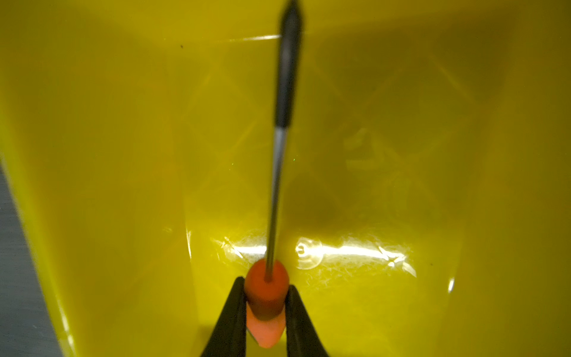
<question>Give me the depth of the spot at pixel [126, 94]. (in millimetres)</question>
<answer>82 millimetres</answer>
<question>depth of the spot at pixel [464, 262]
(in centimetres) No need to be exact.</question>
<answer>10 centimetres</answer>
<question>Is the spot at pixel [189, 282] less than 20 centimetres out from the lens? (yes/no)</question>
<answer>yes</answer>
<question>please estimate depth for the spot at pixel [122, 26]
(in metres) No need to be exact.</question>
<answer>0.08 metres</answer>
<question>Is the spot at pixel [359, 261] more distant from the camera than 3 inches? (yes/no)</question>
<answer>yes</answer>
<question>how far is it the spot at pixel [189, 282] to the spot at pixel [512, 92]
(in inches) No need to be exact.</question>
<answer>7 inches</answer>
